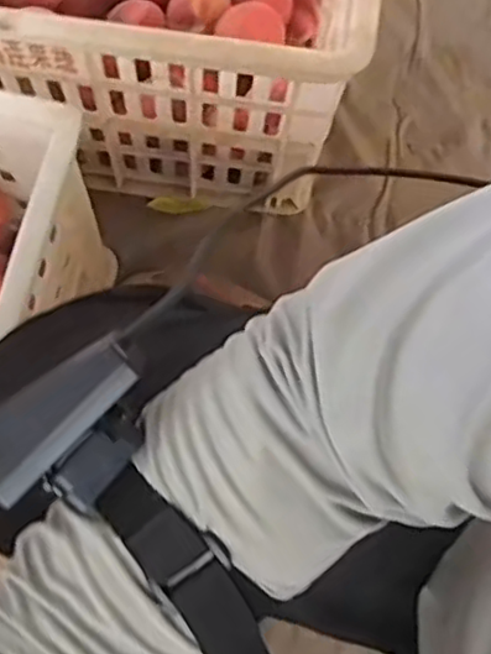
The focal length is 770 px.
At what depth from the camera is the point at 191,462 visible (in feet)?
0.867

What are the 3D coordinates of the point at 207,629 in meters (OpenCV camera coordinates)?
(-0.015, 0.107, 0.286)

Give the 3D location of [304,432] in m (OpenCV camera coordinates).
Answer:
(0.019, 0.033, 0.259)

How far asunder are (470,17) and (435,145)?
15.7 centimetres

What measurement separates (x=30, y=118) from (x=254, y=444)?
323 mm

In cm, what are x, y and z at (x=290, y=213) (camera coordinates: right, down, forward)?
(4.4, -12.0, 79.6)

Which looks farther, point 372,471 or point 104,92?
point 104,92

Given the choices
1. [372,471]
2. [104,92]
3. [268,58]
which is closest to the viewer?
[372,471]

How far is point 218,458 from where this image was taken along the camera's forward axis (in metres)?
0.263

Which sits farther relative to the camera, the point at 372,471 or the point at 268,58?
the point at 268,58

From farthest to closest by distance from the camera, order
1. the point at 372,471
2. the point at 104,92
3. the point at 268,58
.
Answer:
the point at 104,92 → the point at 268,58 → the point at 372,471

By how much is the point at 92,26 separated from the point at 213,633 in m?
0.398

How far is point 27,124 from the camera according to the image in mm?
497

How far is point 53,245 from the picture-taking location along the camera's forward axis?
55.7 centimetres

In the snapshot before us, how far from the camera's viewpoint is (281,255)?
77.9 cm

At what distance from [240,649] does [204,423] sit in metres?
0.087

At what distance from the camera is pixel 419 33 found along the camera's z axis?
32.58 inches

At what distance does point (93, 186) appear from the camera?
76.8 centimetres

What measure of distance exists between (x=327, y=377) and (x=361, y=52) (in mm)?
337

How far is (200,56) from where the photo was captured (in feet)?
1.715

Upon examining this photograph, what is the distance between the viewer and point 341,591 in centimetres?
39.1

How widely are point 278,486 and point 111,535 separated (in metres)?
0.060
